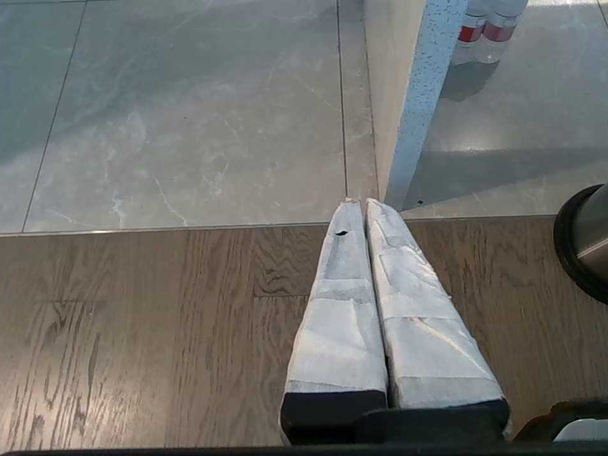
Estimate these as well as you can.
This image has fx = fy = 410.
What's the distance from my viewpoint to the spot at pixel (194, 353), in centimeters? 68.7 centimeters
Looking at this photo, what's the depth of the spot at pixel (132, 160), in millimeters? 852 millimeters
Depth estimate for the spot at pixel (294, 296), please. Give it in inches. 28.2 inches
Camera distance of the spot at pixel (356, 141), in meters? 0.836 meters
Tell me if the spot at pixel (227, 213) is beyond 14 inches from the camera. yes
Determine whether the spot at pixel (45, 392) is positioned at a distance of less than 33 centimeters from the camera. no
